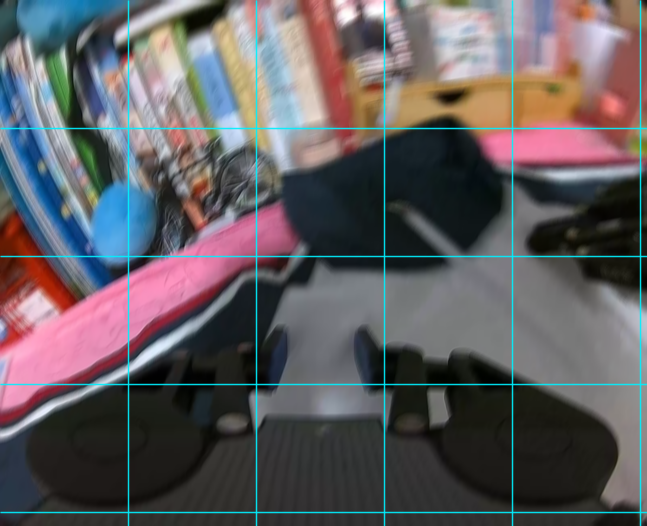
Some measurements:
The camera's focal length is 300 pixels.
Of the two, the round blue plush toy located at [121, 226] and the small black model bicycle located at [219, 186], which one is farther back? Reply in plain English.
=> I think the small black model bicycle.
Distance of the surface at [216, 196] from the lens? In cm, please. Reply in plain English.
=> Estimated at 30.1 cm.
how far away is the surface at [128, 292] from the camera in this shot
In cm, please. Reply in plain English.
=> 23.2 cm or so.
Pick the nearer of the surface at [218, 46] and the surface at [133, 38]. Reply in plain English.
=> That's the surface at [133, 38].
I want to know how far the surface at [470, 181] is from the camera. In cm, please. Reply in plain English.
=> It's 24.6 cm away.
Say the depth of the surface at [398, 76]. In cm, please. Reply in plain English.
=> Somewhere near 28.4 cm.
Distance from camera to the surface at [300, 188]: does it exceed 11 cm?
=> Yes
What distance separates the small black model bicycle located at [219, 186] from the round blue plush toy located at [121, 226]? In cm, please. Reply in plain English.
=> It comes to 11.3 cm.
